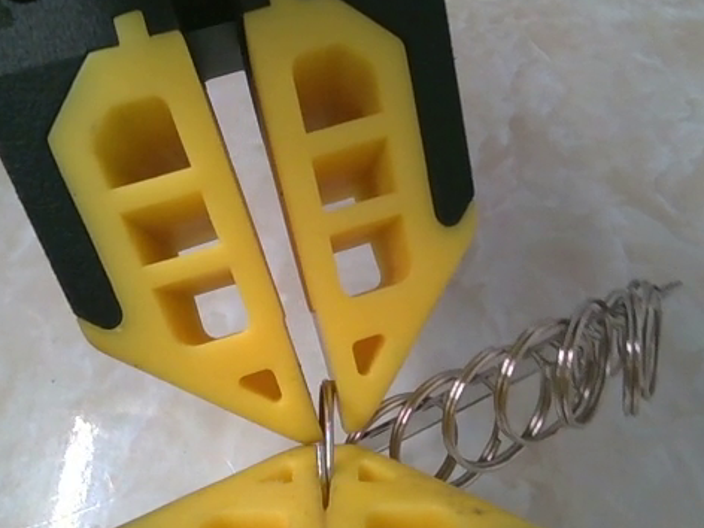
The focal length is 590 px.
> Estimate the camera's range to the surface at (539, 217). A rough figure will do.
around 287 mm
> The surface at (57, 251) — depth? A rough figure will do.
around 75 mm
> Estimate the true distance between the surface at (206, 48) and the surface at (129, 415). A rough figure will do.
around 165 mm
